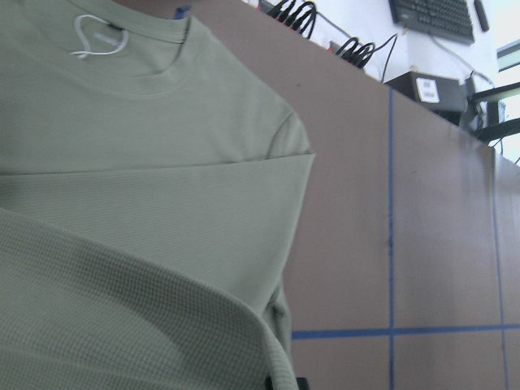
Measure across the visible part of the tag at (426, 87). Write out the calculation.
Real size ≈ 5.4 cm
Edges: (425, 79), (430, 103)
Size in the image = √((430 − 425)² + (103 − 79)²) = 25 px
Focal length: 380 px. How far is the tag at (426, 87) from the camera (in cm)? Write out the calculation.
Depth = focal length × real size ÷ size in the image = 380 × 5.4 ÷ 25 = 82.1 cm
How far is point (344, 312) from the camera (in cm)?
50.8
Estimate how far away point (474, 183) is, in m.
0.82
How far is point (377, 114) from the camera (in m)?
0.63
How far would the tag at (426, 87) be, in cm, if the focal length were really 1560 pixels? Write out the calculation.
Depth = focal length × real size ÷ size in the image = 1560 × 5.4 ÷ 25 = 337.0 cm
